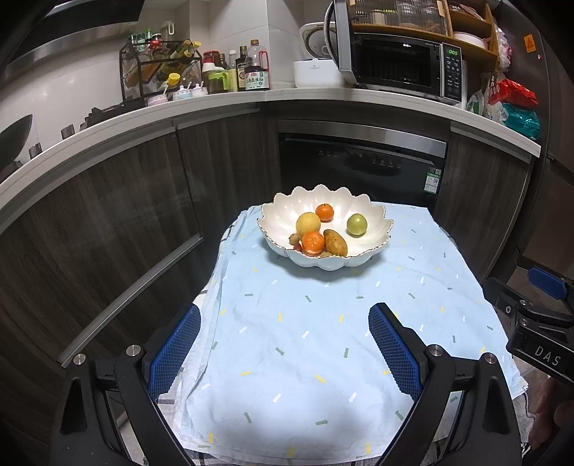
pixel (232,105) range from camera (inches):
23
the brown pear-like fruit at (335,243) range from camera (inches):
16
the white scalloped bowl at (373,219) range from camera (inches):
19
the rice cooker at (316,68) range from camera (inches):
28
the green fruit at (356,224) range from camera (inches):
18
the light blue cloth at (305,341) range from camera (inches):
12
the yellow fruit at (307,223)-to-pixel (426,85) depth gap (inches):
3
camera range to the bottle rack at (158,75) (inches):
26
